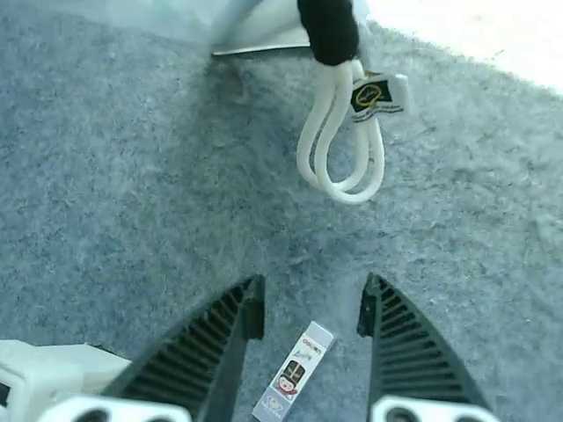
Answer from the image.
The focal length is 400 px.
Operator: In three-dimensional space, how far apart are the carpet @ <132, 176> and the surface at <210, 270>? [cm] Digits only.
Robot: 9.9
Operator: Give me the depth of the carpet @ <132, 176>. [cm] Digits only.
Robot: 29.7
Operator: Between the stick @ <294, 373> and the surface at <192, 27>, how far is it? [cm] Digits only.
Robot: 27.5
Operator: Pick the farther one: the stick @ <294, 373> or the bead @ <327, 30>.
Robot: stick
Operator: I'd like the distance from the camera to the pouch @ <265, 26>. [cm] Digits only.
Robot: 30.8
